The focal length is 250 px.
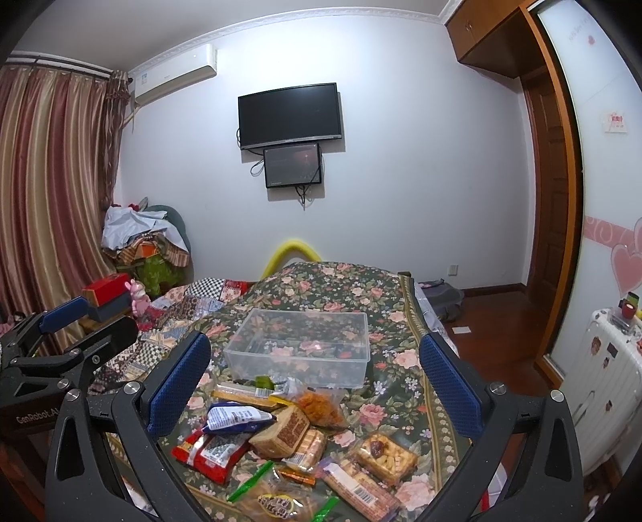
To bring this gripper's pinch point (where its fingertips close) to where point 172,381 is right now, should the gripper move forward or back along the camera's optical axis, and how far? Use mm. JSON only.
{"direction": "back", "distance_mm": 54}

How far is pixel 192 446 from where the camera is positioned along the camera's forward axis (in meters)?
0.242

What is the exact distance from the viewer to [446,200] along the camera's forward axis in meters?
1.627

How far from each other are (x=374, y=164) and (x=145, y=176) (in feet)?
6.334

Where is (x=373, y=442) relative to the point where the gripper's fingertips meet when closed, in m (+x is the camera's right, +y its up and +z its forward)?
(0.078, -0.194, 0.131)

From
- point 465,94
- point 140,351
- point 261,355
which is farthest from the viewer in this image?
point 465,94

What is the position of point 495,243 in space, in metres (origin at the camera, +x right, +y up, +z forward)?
(1.540, 0.199, 1.682)

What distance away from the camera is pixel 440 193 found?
5.295 feet

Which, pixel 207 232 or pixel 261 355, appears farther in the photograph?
pixel 207 232

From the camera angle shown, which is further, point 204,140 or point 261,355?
point 204,140

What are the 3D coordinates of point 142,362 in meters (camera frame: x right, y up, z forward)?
(-0.624, -0.349, 0.698)

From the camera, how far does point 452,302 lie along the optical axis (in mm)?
1498

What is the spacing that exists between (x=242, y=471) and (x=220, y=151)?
6.314 feet

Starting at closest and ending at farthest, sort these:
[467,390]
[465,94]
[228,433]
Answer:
1. [467,390]
2. [228,433]
3. [465,94]

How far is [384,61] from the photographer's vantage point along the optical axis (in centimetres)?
132.3

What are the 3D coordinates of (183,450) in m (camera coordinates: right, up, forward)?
(-0.177, -0.252, 0.235)

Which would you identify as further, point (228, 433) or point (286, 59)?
point (286, 59)

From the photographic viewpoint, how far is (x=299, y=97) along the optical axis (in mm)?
1428

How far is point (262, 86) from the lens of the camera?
1.469 m

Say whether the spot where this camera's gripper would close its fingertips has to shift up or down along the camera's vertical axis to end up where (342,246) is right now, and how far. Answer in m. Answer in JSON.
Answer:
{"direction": "up", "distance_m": 0.185}

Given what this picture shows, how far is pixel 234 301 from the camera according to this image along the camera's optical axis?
0.891 m

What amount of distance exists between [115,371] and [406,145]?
6.800 feet

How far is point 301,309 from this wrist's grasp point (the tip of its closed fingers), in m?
0.659

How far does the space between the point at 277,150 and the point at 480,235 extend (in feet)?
5.540

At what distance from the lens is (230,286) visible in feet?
4.157

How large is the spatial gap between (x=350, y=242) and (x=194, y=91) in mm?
1816

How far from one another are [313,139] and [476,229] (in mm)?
1432
